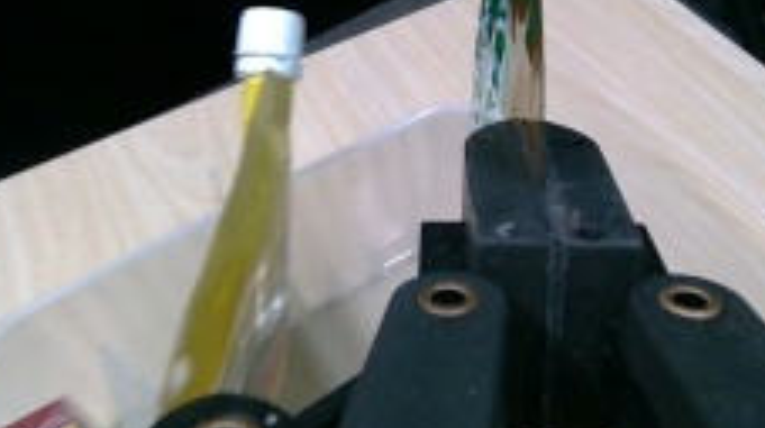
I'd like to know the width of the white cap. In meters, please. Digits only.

0.021

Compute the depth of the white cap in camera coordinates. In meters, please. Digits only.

0.227

